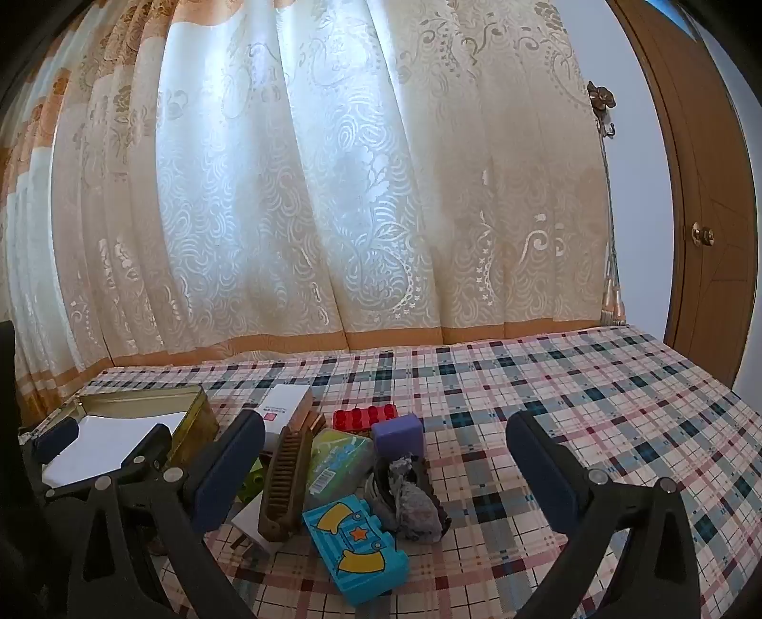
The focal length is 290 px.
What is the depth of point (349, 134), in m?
0.327
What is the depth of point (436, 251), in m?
0.404
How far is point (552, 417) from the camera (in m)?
0.255
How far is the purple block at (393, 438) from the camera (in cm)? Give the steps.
Real span ≈ 3.9 cm
Edges: (374, 440), (423, 435)
Span in the image = √((423 − 374)² + (440 − 435)²) = 49 px
Distance = focal length × real span ÷ span in the image = 290 × 3.9 ÷ 49 = 23.1 cm
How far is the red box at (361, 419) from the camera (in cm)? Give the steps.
Real span ≈ 6.2 cm
Edges: (332, 423), (397, 415)
Span in the image = √((397 − 332)² + (423 − 415)²) = 65 px
Distance = focal length × real span ÷ span in the image = 290 × 6.2 ÷ 65 = 27.7 cm
